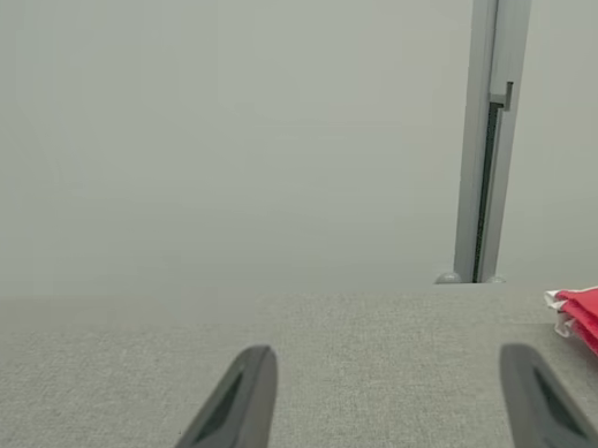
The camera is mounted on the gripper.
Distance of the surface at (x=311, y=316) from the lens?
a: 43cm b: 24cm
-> a
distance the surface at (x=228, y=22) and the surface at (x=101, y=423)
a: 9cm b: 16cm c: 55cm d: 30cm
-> c
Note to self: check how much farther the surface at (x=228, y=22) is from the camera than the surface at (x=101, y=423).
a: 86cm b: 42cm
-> b
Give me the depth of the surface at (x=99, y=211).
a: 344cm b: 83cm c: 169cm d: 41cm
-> b
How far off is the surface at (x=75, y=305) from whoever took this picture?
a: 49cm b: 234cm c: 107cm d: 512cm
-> a
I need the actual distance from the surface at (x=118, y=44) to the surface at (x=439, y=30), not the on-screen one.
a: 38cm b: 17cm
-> a
